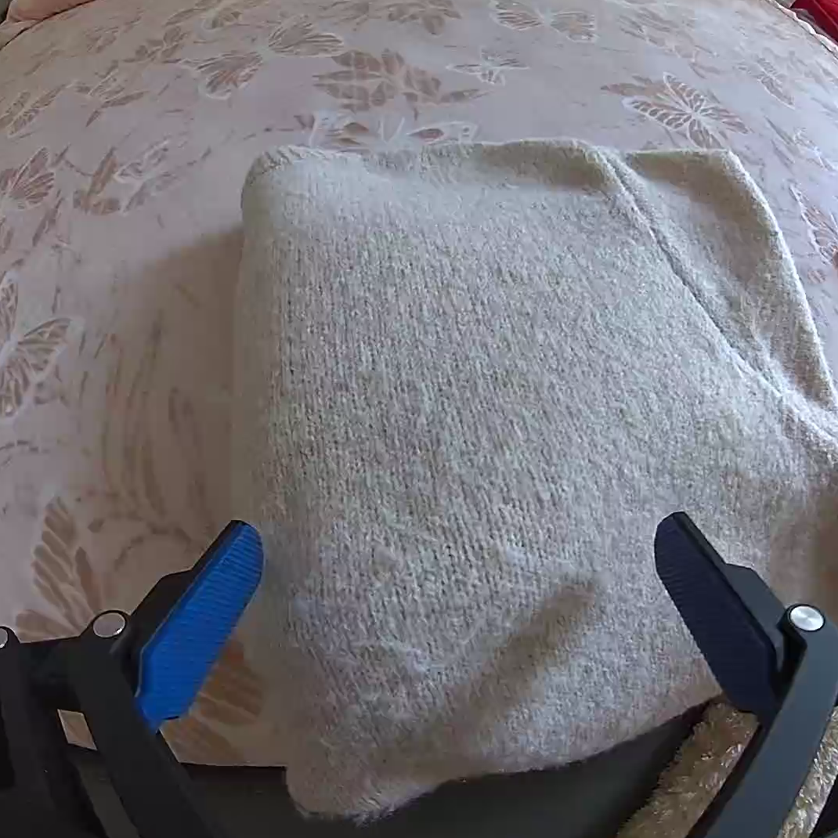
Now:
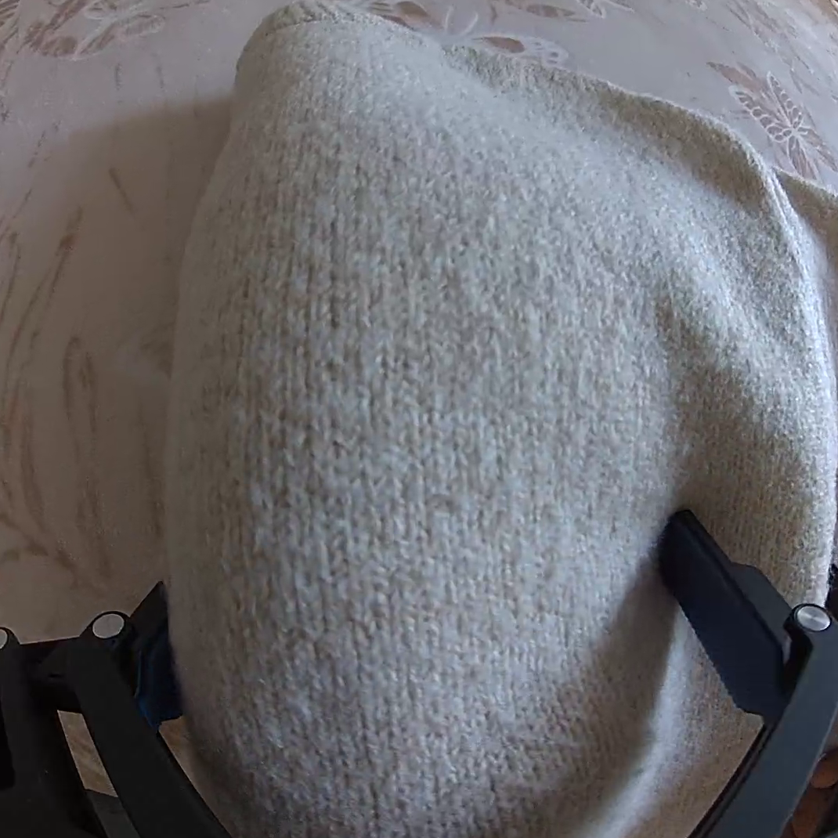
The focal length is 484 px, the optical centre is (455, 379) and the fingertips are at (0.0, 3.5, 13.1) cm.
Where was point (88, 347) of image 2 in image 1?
[185, 392]
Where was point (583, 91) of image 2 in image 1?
[464, 154]
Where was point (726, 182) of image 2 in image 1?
[572, 180]
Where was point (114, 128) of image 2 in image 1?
[170, 257]
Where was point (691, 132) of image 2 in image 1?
[543, 155]
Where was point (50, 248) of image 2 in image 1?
[144, 339]
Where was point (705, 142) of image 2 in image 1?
[554, 158]
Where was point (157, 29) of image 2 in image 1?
[179, 183]
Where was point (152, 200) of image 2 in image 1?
[211, 297]
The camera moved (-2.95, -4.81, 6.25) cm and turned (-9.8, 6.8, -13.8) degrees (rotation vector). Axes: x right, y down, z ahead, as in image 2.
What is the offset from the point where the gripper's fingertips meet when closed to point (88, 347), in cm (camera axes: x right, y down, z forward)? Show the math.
Same point in image 1: (185, 392)
Lens distortion: large, but it mostly cancels out here
Without the rotation = (185, 392) rotated by (9.8, -6.8, 13.8) degrees = (113, 228)
Disparity in y = 228 - 347 = -119 px
Pixels from centre = 228 - 379 = -151 px
Depth = (focal length * move down - pixels from centre * move ahead) / disparity = (484 * (-4.81) - (-151) * 6.25) / (-119) = (-2328.04 - (-943.75)) / (-119) = -1384.29 / (-119) = 11.6 cm
Right of the camera ≈ -11.2 cm
Down from the camera ≈ -1.0 cm
From the fingertips = (right, down, depth) - fingertips = (-11.2, -1.0, 11.6) - (0.0, 3.5, 13.1) = (-11.2, -4.5, -1.5) cm
Between the fingers? no
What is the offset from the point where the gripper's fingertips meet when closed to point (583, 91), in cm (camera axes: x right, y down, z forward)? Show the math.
Same point in image 1: (464, 154)
Lens distortion: too large to triangulate
Estimated depth ≈ 12.8 cm
Right of the camera ≈ 4.0 cm
Down from the camera ≈ -9.0 cm
From the fingertips = (right, down, depth) - fingertips = (4.0, -9.0, 12.8) - (0.0, 3.5, 13.1) = (4.0, -12.5, -0.3) cm
Between the fingers? no
